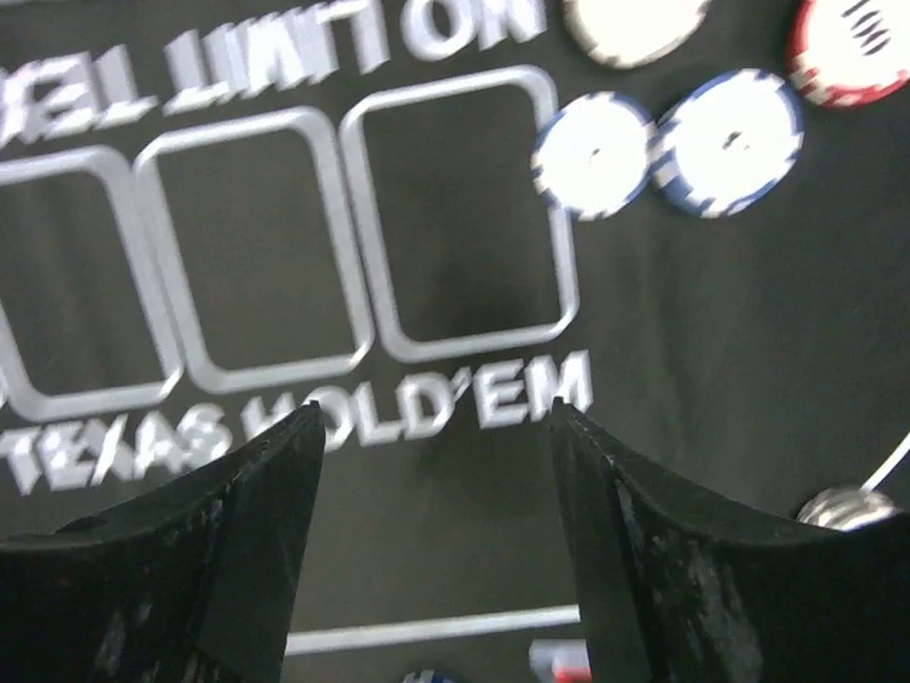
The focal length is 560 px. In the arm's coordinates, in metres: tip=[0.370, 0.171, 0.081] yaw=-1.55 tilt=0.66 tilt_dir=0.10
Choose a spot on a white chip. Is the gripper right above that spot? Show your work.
White chip: pixel (623, 34)
Spot straight below the gripper: (453, 358)
Offset right in the image ≈ 0.055 m
Offset up in the image ≈ 0.107 m
Image right, in the arm's axes = (cos(yaw), sin(yaw)) = (cos(-1.55), sin(-1.55)) = (0.021, -1.000)
Image up, in the arm's axes = (-sin(yaw), cos(yaw)) = (1.000, 0.021)
Move = offset right * image right + offset up * image up = 0.055 * (0.021, -1.000) + 0.107 * (1.000, 0.021) = (0.108, -0.053) m
New position = tip + move = (0.370, 0.171) + (0.108, -0.053) = (0.478, 0.118) m
Length of the move = sqrt(0.108^2 + (-0.053)^2) = 0.120 m
Lined up (within 0.02 m)? 0.120 >= 0.02, so no
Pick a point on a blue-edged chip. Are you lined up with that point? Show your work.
Blue-edged chip: pixel (728, 143)
Spot straight below the gripper: (453, 358)
Offset right in the image ≈ 0.090 m
Offset up in the image ≈ 0.075 m
Image right, in the arm's axes = (cos(yaw), sin(yaw)) = (cos(-1.55), sin(-1.55)) = (0.021, -1.000)
Image up, in the arm's axes = (-sin(yaw), cos(yaw)) = (1.000, 0.021)
Move = offset right * image right + offset up * image up = 0.090 * (0.021, -1.000) + 0.075 * (1.000, 0.021) = (0.077, -0.088) m
New position = tip + move = (0.370, 0.171) + (0.077, -0.088) = (0.447, 0.083) m
Length of the move = sqrt(0.077^2 + (-0.088)^2) = 0.117 m
Lined up (within 0.02 m)? 0.117 >= 0.02, so no
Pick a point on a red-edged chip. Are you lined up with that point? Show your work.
Red-edged chip: pixel (848, 43)
Spot straight below the gripper: (453, 358)
Offset right in the image ≈ 0.127 m
Offset up in the image ≈ 0.105 m
Image right, in the arm's axes = (cos(yaw), sin(yaw)) = (cos(-1.55), sin(-1.55)) = (0.021, -1.000)
Image up, in the arm's axes = (-sin(yaw), cos(yaw)) = (1.000, 0.021)
Move = offset right * image right + offset up * image up = 0.127 * (0.021, -1.000) + 0.105 * (1.000, 0.021) = (0.108, -0.125) m
New position = tip + move = (0.370, 0.171) + (0.108, -0.125) = (0.478, 0.046) m
Length of the move = sqrt(0.108^2 + (-0.125)^2) = 0.165 m
Lined up (within 0.02 m)? 0.165 >= 0.02, so no
